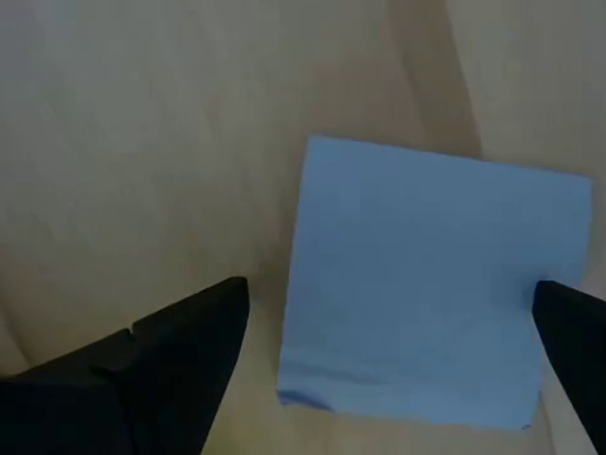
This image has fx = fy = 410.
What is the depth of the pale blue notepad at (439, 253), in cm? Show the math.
Actual size ≈ 7.7 cm
Opposite edges: (418, 420), (452, 155)
Apparent size = √((452 − 418)² + (420 − 155)²) = 267 px
Distance = focal length × actual size / apparent size = 410 × 7.7 / 267 = 11.8 cm
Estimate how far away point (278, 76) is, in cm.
10.1
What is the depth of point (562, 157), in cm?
11.3
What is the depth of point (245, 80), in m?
0.100
